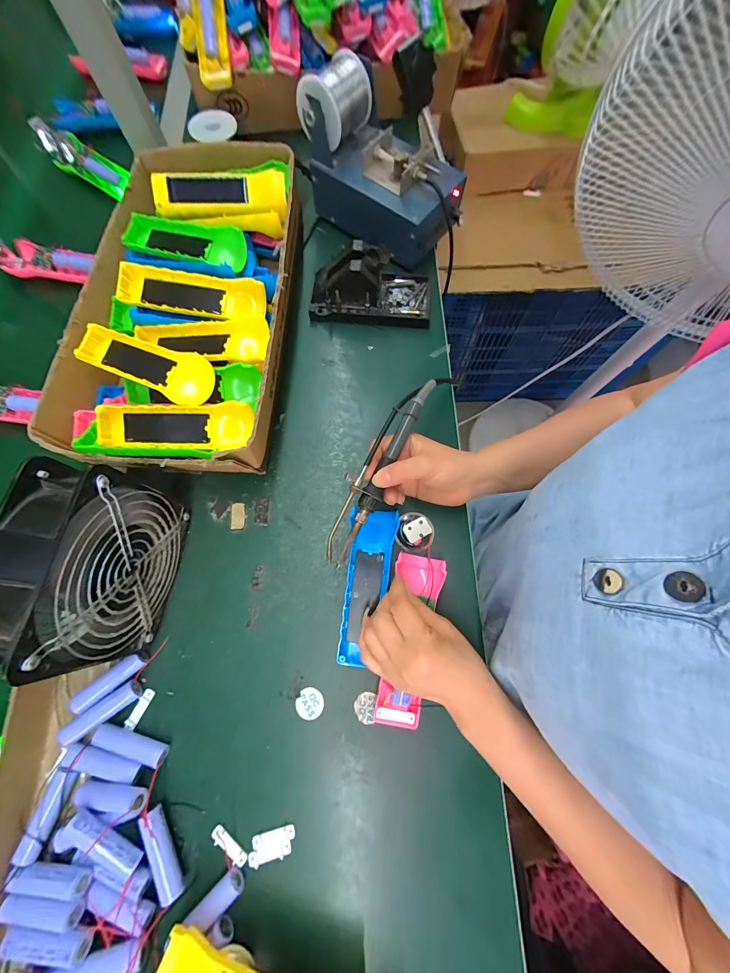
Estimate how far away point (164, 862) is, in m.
0.28
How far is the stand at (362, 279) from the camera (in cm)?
43.1
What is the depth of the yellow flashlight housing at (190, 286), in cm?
37.3
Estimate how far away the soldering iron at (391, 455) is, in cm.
31.8
